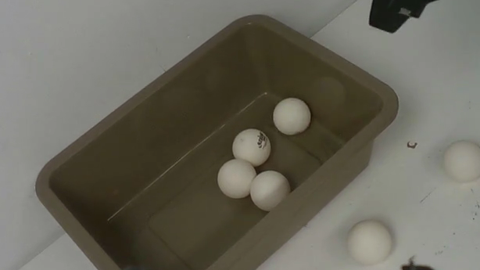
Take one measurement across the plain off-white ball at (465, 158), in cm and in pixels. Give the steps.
True span ≈ 3.8 cm
Edge pixels: (465, 141), (465, 181)
Span in pixels = 181 − 141 = 40 px
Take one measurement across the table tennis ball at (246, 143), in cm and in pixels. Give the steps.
True span ≈ 4.0 cm
Edge pixels: (234, 138), (270, 154)
Span in pixels = √((270 − 234)² + (154 − 138)²) = 39 px
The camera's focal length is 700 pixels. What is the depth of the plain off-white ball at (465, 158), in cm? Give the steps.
Distance = focal length × true span ÷ span in pixels = 700 × 3.8 ÷ 40 = 66.5 cm
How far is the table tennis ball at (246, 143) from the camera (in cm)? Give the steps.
Distance = focal length × true span ÷ span in pixels = 700 × 4.0 ÷ 39 = 71.8 cm
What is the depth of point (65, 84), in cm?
66.1
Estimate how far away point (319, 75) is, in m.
0.712
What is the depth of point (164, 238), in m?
0.710
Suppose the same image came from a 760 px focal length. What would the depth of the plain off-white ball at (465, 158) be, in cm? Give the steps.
Distance = focal length × true span ÷ span in pixels = 760 × 3.8 ÷ 40 = 72.2 cm
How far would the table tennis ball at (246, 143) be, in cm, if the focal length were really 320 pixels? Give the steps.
Distance = focal length × true span ÷ span in pixels = 320 × 4.0 ÷ 39 = 32.8 cm
